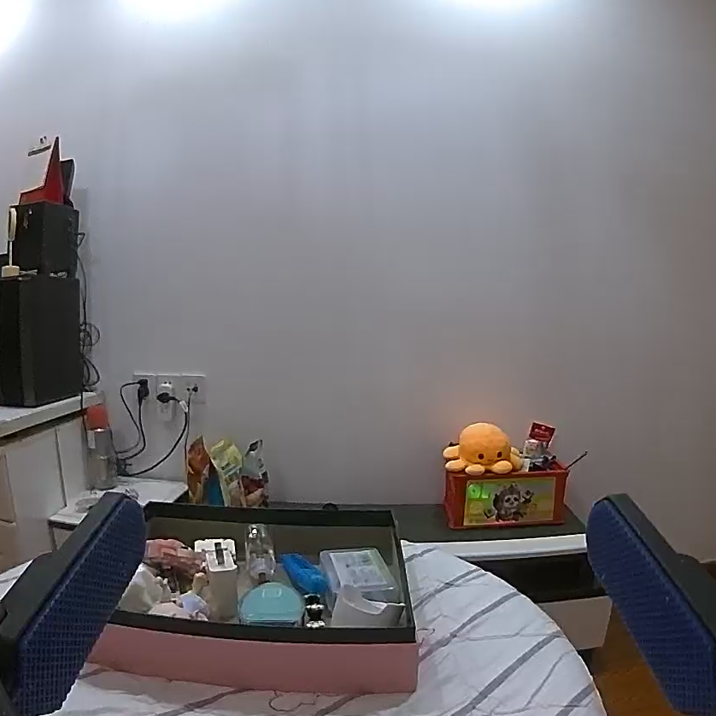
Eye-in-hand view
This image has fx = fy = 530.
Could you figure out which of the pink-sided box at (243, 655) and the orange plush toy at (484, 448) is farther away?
The orange plush toy.

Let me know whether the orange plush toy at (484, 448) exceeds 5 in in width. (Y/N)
Y.

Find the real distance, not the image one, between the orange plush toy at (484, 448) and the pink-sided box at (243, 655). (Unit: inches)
Approximately 43.7 in.

